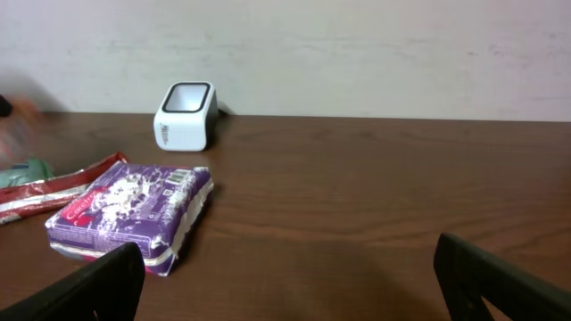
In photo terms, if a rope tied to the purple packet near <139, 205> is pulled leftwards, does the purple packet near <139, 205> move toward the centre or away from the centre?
away from the centre
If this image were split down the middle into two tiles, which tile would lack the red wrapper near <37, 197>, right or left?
right
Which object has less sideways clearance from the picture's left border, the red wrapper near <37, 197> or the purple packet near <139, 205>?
the red wrapper
